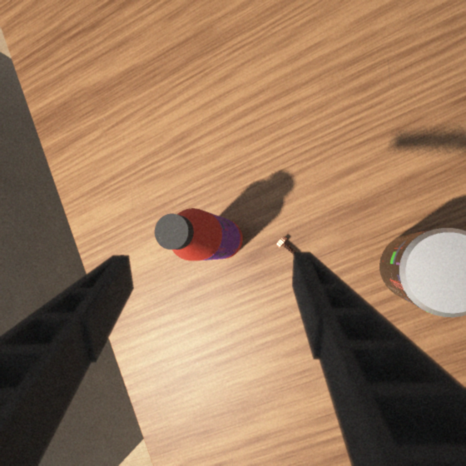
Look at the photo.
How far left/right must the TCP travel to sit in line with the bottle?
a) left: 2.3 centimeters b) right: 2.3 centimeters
a
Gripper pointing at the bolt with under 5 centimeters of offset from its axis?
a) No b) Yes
a
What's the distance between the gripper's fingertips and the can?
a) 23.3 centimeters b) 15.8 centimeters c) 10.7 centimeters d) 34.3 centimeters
a
